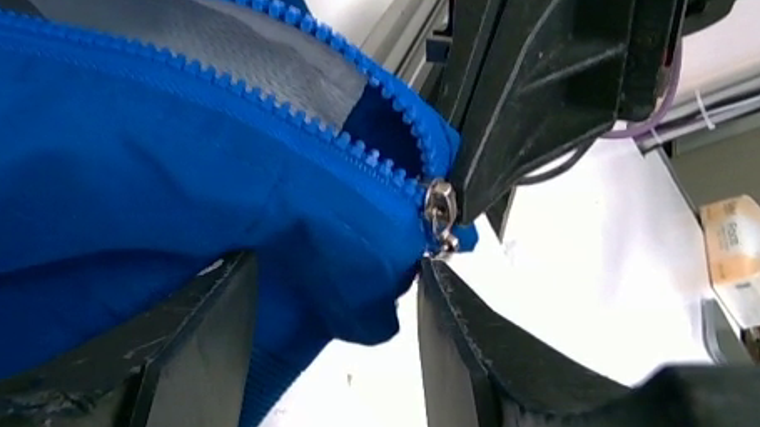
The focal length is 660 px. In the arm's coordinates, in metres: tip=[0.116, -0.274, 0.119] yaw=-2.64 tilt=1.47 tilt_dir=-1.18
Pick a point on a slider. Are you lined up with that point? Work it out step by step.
Slider: at (440, 205)
Where the gripper would land, going straight down: (332, 271)
Gap right in the picture ≈ 0.008 m
Gap up in the picture ≈ 0.010 m
Picture right, in the arm's axes = (cos(yaw), sin(yaw)) = (cos(-2.64), sin(-2.64)) = (-0.877, -0.481)
Picture up, in the arm's axes = (-sin(yaw), cos(yaw)) = (0.481, -0.877)
Move = gap right × picture right + gap up × picture up = 0.008 × (-0.877, -0.481) + 0.010 × (0.481, -0.877) = (-0.002, -0.013) m
Goal = tip + move = (0.116, -0.274) + (-0.002, -0.013) = (0.114, -0.287) m
Distance to move = √((-0.002)² + (-0.013)²) = 0.013 m
Lined up (within 0.02 m)? 0.013 < 0.02, so yes
